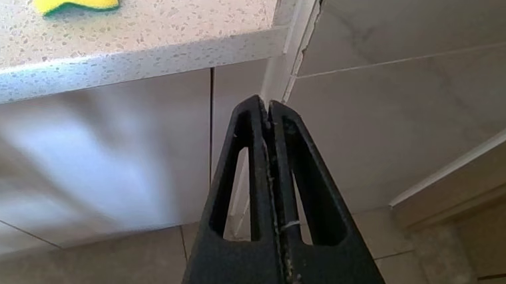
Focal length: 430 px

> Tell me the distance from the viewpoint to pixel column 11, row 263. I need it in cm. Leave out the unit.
110.4
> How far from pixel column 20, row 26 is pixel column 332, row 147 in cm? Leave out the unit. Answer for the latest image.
42.3
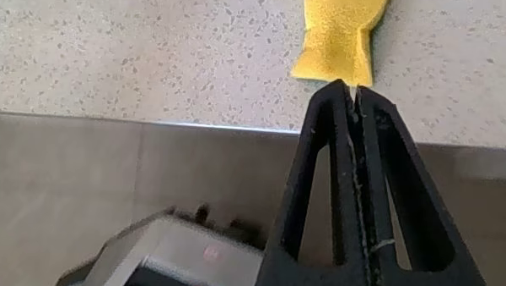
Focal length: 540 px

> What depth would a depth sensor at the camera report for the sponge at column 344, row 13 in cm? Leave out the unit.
37.7
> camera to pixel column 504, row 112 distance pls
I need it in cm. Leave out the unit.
36.2
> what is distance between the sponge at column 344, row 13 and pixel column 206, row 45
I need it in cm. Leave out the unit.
11.3
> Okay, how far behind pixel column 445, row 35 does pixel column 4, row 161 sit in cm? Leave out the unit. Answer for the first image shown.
13.8
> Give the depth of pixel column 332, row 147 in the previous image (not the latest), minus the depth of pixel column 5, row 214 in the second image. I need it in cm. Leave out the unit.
-97.9
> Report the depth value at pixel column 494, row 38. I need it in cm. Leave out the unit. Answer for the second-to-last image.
39.4
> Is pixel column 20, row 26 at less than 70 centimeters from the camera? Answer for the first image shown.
yes
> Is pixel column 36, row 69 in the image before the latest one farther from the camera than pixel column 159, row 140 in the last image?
no
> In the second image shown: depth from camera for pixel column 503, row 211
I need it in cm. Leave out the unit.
119.1
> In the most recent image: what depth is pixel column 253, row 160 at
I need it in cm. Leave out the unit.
138.7
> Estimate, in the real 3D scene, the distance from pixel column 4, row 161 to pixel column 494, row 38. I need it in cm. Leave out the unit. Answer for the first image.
54.4
